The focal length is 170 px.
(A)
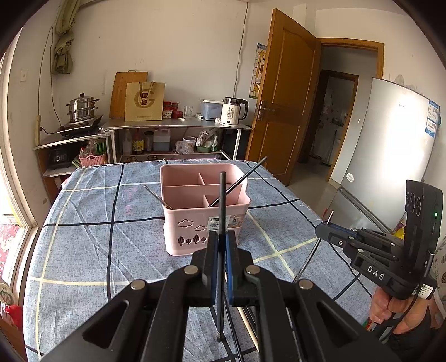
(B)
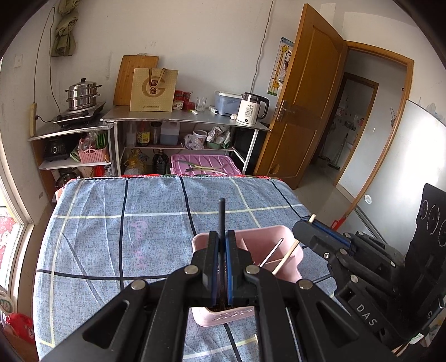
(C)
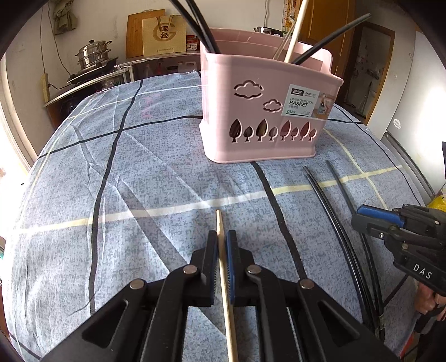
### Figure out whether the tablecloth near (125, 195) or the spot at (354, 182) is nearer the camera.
The tablecloth near (125, 195) is in front.

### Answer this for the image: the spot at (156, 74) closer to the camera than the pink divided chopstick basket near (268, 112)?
no

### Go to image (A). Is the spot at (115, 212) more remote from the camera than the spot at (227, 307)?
yes

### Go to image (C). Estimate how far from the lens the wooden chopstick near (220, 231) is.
Roughly 13 centimeters from the viewpoint.

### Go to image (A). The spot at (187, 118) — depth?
Roughly 141 centimeters from the viewpoint.

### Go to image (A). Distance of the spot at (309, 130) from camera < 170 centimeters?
no

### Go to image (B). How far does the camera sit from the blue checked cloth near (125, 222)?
34 centimeters.

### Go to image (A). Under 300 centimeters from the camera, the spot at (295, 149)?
yes

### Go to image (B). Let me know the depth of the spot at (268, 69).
Its depth is about 131 centimeters.

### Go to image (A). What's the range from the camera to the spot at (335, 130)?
It's roughly 316 centimeters from the lens.

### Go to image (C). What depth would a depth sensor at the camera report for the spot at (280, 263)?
11 centimeters or so.

